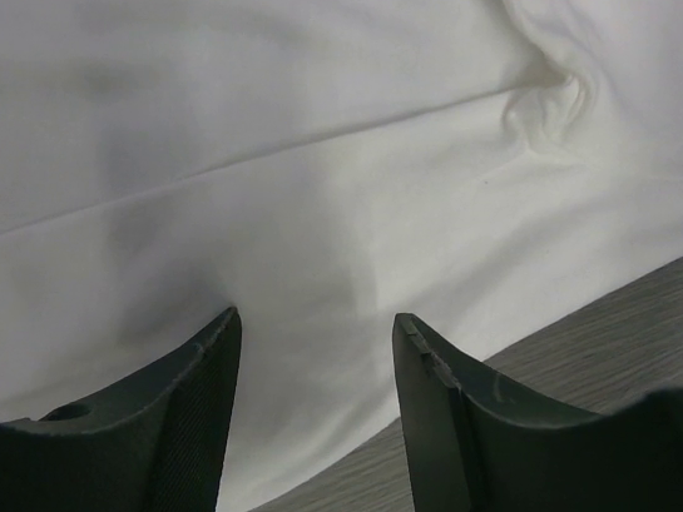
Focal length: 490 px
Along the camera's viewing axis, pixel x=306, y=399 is 16.8 centimeters out.
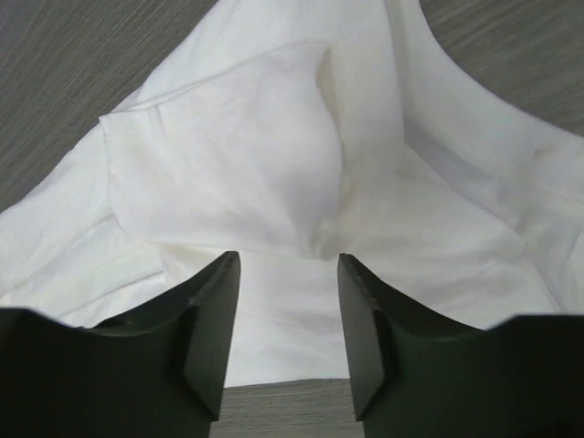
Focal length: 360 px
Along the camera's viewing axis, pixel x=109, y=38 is 26.2 centimeters out.
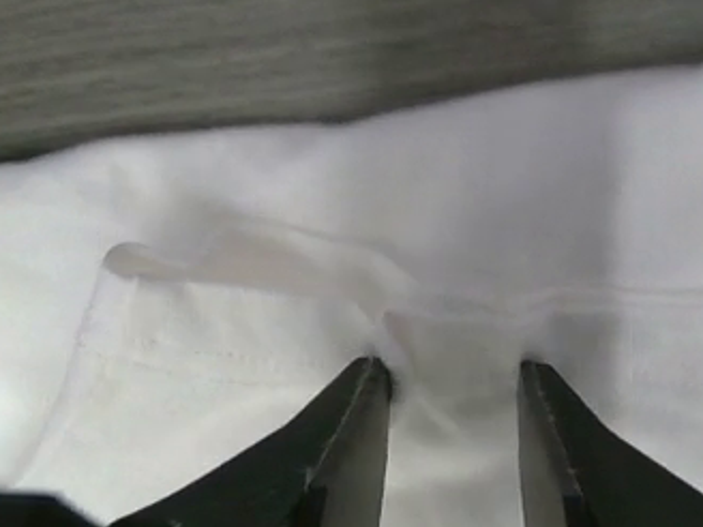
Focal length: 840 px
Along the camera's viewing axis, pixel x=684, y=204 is 12.5 centimeters out.
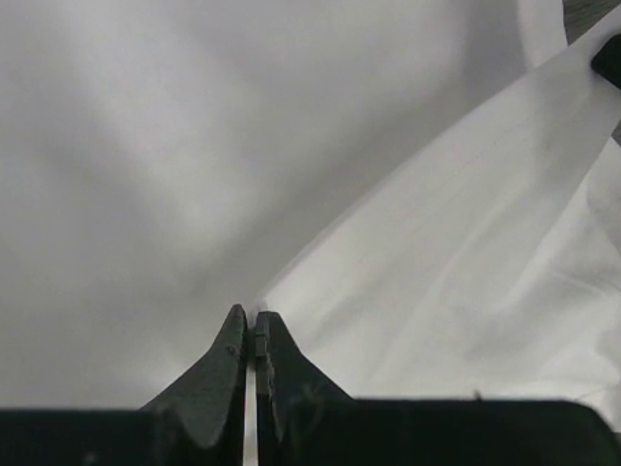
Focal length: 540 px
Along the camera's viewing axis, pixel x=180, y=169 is 16.7 centimeters out.
